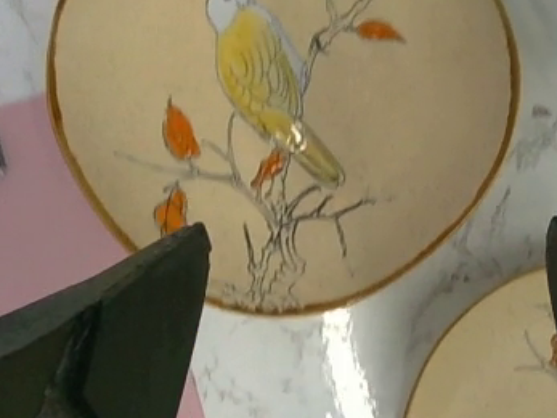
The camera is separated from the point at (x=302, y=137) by 28 cm.
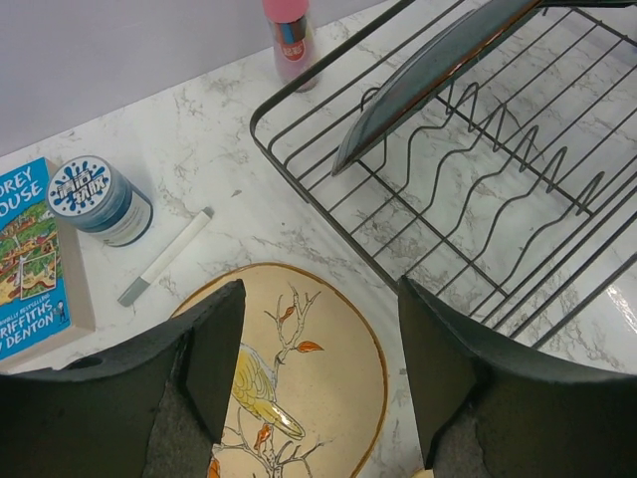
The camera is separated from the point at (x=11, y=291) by 36 cm.
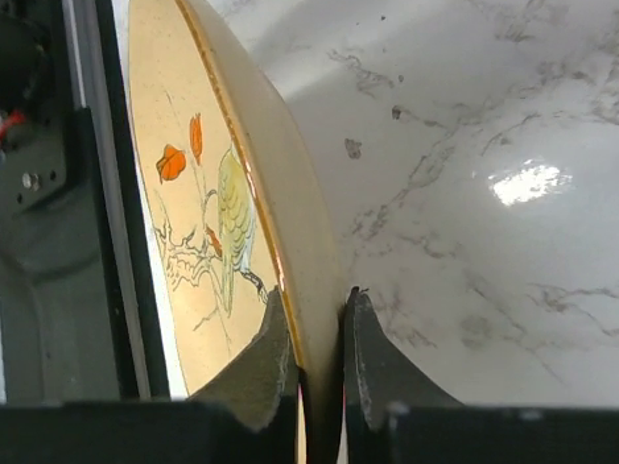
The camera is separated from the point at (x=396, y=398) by 8 cm.
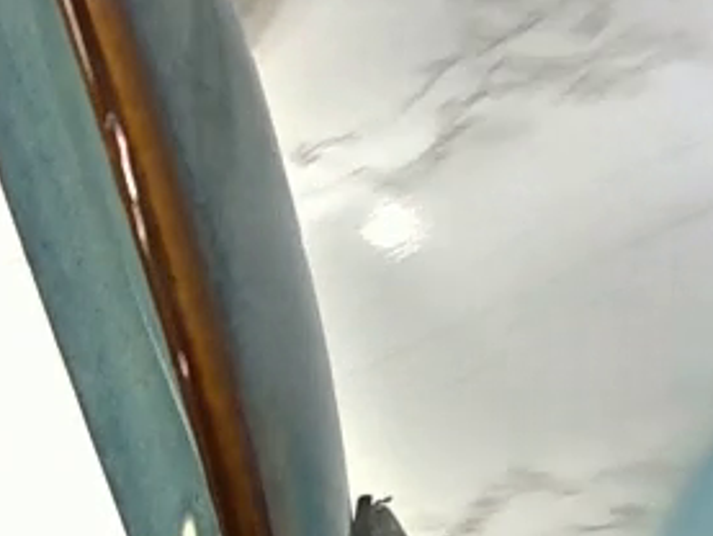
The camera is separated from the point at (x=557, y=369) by 35 cm.
